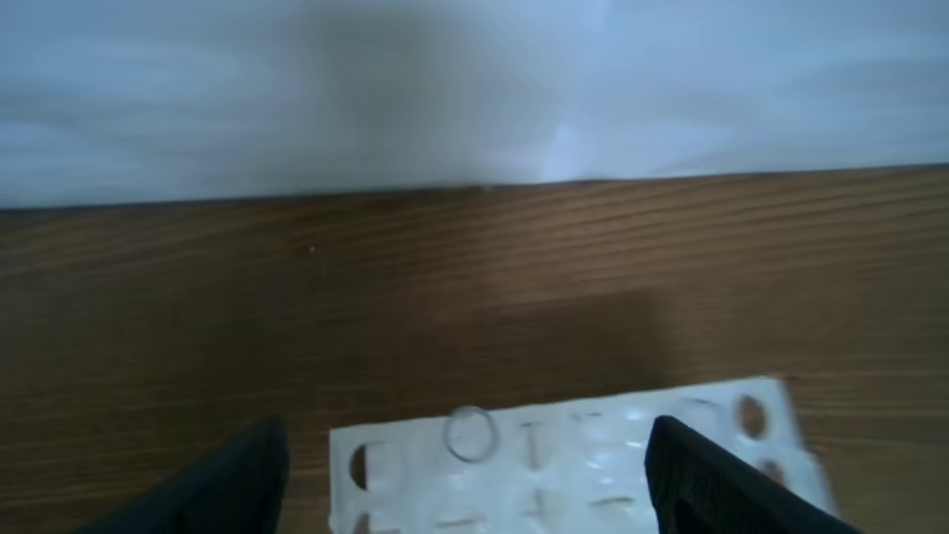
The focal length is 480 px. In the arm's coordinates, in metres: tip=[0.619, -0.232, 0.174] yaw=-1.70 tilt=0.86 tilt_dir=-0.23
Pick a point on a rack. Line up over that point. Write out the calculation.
Rack: at (595, 460)
Where the gripper would land: (452, 453)
Error right in the picture ≈ 0.052 m
Error up in the picture ≈ 0.000 m
Picture right, in the arm's axes = (cos(yaw), sin(yaw)) = (cos(-1.70), sin(-1.70)) = (-0.129, -0.992)
Picture up, in the arm's axes = (-sin(yaw), cos(yaw)) = (0.992, -0.129)
Move = error right × picture right + error up × picture up = 0.052 × (-0.129, -0.992) + 0.000 × (0.992, -0.129) = (-0.007, -0.052) m
Target = tip + move = (0.619, -0.232) + (-0.007, -0.052) = (0.612, -0.284) m
Length of the move = √((-0.007)² + (-0.052)²) = 0.052 m
Lined up before moving (within 0.02 m)? 0.052 ≥ 0.02, so no
